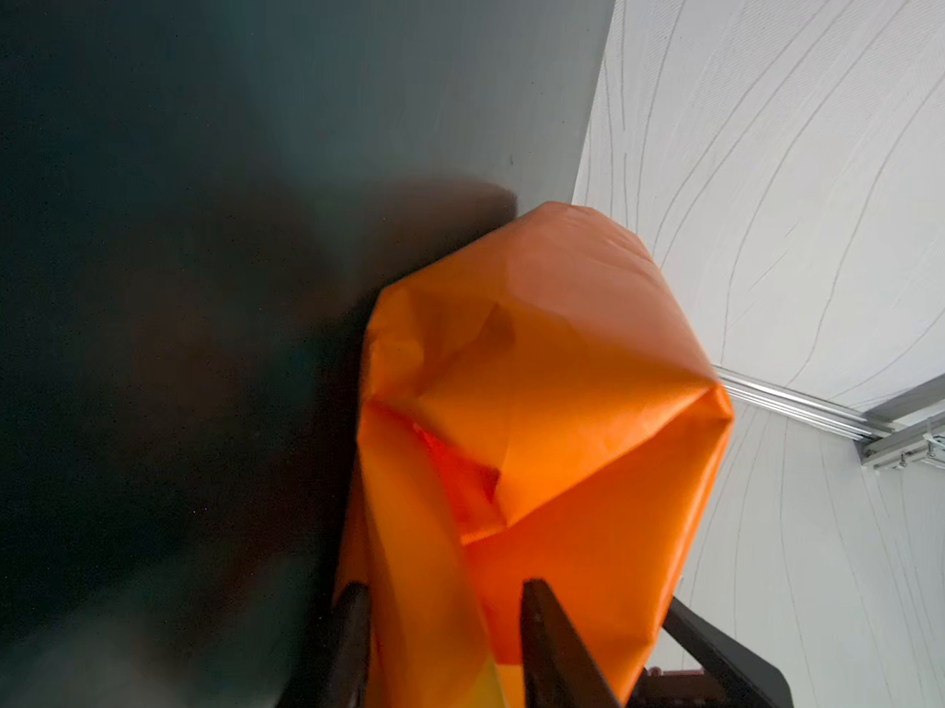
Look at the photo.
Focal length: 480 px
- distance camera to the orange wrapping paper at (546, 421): 9.5 centimetres.
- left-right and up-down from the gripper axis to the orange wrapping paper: 1.9 centimetres to the right / 3.3 centimetres up.
